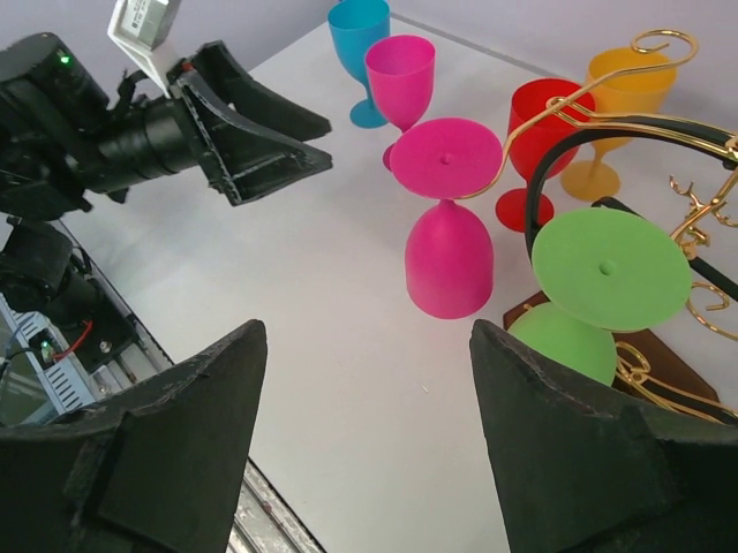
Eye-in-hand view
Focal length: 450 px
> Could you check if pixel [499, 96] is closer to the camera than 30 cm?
No
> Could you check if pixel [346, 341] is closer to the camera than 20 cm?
No
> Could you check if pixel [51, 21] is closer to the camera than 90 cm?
Yes
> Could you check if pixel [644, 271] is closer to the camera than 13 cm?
No
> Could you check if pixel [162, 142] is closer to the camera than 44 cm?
Yes
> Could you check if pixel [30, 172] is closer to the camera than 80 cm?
Yes
